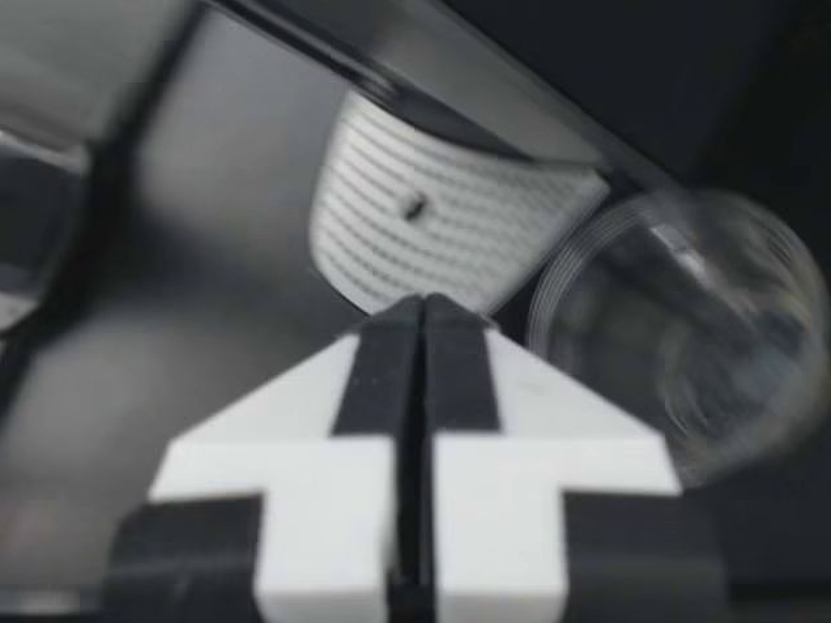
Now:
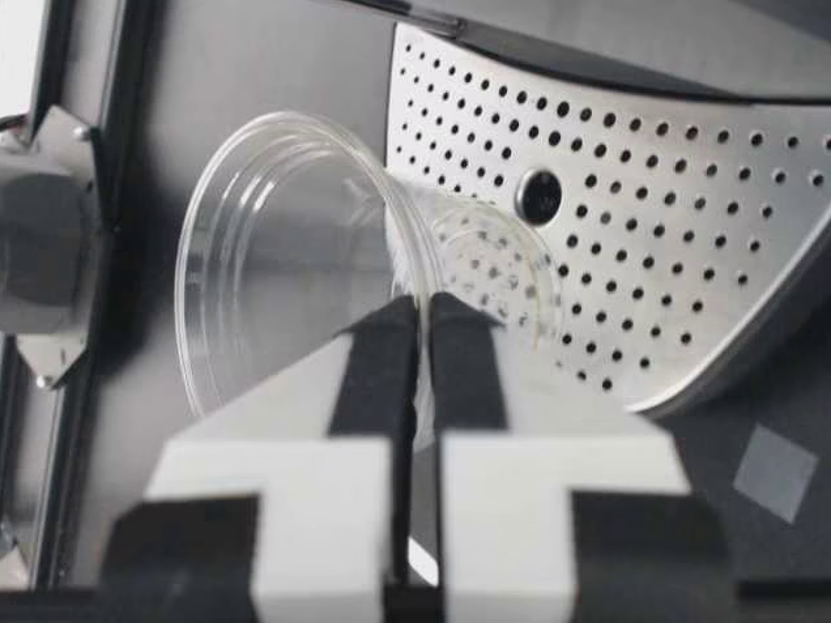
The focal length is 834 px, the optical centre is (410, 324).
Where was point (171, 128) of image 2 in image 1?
[159, 145]
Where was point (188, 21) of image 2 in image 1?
[194, 69]
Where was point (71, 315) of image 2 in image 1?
[30, 279]
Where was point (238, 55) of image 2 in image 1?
[229, 100]
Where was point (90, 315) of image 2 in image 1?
[50, 280]
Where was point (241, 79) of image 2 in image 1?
[228, 117]
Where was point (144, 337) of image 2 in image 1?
[92, 305]
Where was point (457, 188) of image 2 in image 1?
[371, 200]
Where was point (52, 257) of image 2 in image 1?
[30, 226]
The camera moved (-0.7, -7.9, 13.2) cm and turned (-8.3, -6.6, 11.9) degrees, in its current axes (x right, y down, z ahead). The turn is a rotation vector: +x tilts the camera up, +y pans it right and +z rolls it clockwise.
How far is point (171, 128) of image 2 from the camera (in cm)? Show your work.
In image 1: (159, 145)
Lens distortion: small
With the camera's turn undone = (159, 145) rotated by (8.3, 6.6, -11.9) degrees = (209, 69)
Disparity in y = 69 - 128 = -59 px
Pixels from centre = 69 - 324 = -255 px
Depth = (focal length * move down - pixels from centre * move ahead) / disparity = (834 * (-7.9) - (-255) * 13.2) / (-59) = (-6588.6 - (-3366)) / (-59) = -3222.6 / (-59) = 54.6 cm
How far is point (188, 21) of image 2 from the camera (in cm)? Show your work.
In image 1: (194, 69)
Lens distortion: small
With the camera's turn undone = (194, 69) rotated by (8.3, 6.6, -11.9) degrees = (224, -18)
Disparity in y = -18 - 21 = -39 px
Pixels from centre = -18 - 324 = -342 px
Depth = (focal length * move down - pixels from centre * move ahead) / disparity = (834 * (-7.9) - (-342) * 13.2) / (-39) = (-6588.6 - (-4514.4)) / (-39) = -2074.2 / (-39) = 53.2 cm
